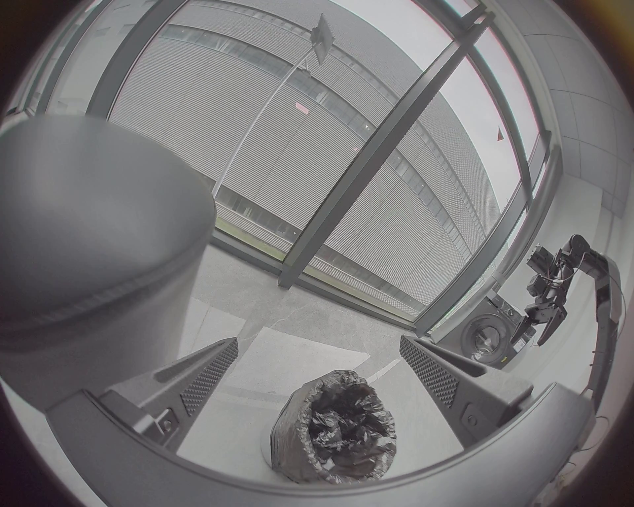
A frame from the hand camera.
> Please identify which of the surface at (x=437, y=173) and the surface at (x=391, y=120) is nearest the camera.
The surface at (x=391, y=120).
> How far into the scene is the surface at (x=422, y=300), counting from the camera in mm?
Around 1400 millimetres.
> depth from camera for the surface at (x=333, y=345)
(in mm)
Around 678 millimetres.
> Can you measure the surface at (x=375, y=287) to the surface at (x=437, y=173) in mm?
Around 862 millimetres.
> What distance is the surface at (x=375, y=287) from the camera at in mm?
Around 1203 millimetres.
> Depth check: is the surface at (x=388, y=168) in front of the surface at (x=162, y=297) from the camera's point of view?
No.
> In three-dimensional space, how far apart are the surface at (x=391, y=120) and the surface at (x=333, y=345) in mm?
Around 1022 millimetres.
